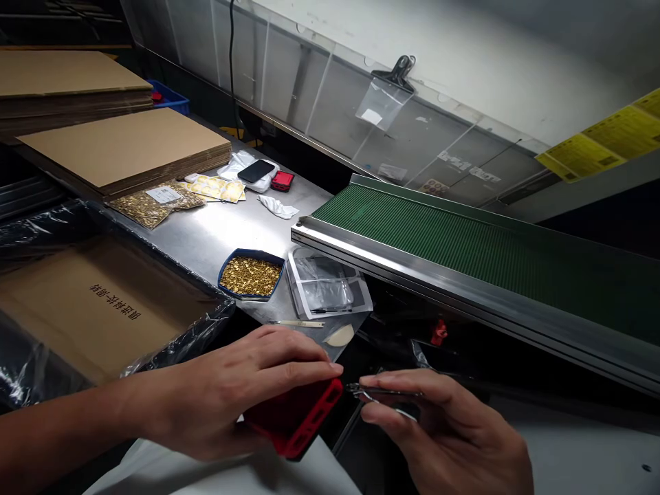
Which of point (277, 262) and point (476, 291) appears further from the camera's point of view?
point (277, 262)

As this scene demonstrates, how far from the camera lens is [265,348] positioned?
17.4 cm

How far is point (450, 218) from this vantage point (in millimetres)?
678

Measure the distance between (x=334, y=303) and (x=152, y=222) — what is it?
2.113 ft

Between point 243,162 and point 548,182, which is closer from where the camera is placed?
point 548,182

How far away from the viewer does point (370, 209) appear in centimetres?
65.6

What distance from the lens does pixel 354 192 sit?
0.710 m

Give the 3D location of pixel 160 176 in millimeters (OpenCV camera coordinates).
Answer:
(-561, -314, 635)

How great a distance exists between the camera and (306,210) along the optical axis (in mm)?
845

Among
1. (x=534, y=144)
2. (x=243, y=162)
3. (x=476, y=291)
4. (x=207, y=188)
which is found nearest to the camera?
(x=476, y=291)

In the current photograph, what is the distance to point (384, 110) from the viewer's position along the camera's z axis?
1.950 feet

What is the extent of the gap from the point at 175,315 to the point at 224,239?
0.927m

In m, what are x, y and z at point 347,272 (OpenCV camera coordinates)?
(0.052, 0.110, 0.712)

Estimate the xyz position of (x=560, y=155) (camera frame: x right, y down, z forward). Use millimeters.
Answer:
(408, -219, 438)

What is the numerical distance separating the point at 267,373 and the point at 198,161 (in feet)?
2.937

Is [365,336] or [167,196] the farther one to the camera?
[365,336]

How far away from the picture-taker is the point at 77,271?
0.534m

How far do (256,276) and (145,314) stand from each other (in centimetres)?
33.5

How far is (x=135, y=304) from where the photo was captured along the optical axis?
53.5cm

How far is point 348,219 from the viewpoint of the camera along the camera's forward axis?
0.606m

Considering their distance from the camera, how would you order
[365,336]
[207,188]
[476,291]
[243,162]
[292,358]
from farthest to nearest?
[365,336]
[243,162]
[207,188]
[476,291]
[292,358]

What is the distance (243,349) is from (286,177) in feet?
2.703

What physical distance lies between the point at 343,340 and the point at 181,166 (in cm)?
90.2
